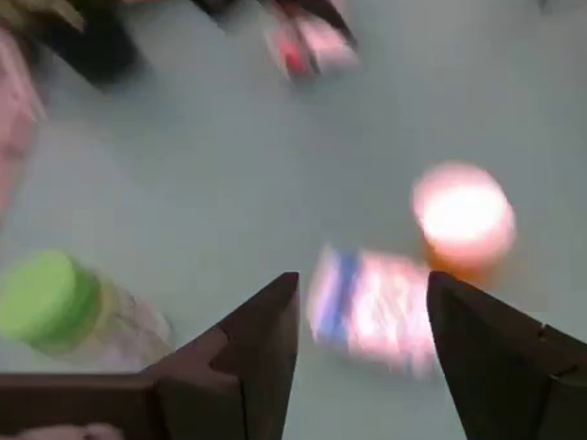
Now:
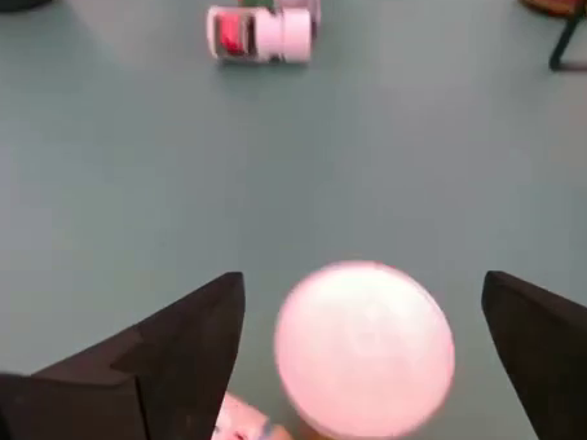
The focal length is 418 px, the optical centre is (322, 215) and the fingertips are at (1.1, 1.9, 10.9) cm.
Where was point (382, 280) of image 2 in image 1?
[465, 191]
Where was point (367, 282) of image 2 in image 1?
[458, 194]
